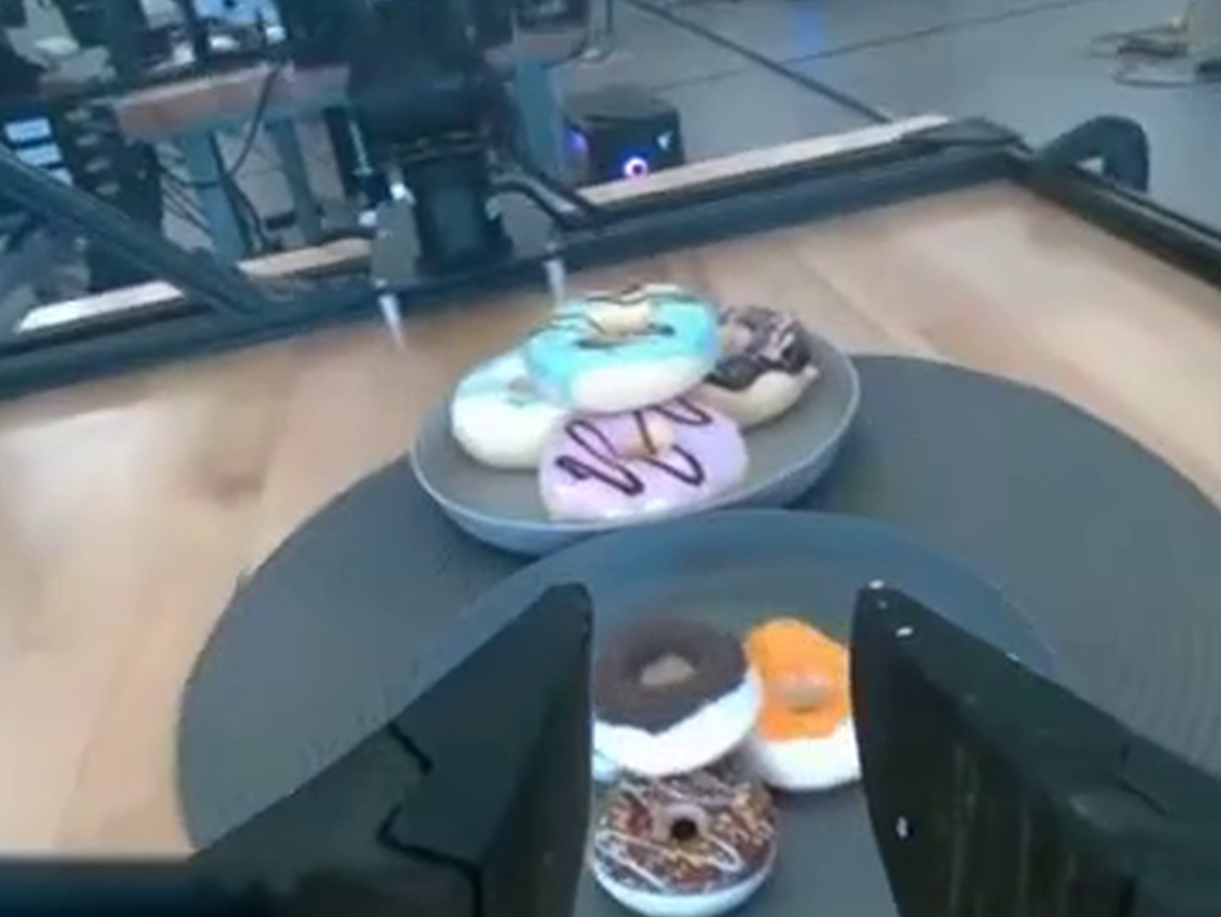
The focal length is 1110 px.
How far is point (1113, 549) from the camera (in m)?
0.380
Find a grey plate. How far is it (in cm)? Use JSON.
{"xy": [490, 497], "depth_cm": 46.1}
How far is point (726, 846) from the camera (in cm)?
27.2
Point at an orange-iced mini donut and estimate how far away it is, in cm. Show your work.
Location: (802, 751)
Edge pixels: (789, 619), (806, 789)
Size in the image = sqrt((806 - 789)**2 + (789 - 619)**2) = 171 px
Real size ~ 5.0 cm
Distance = focal length * real size / size in the image = 1110 * 5.0 / 171 = 32.5 cm
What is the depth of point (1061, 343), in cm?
52.2
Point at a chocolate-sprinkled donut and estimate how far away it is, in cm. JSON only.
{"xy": [678, 826], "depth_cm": 28.4}
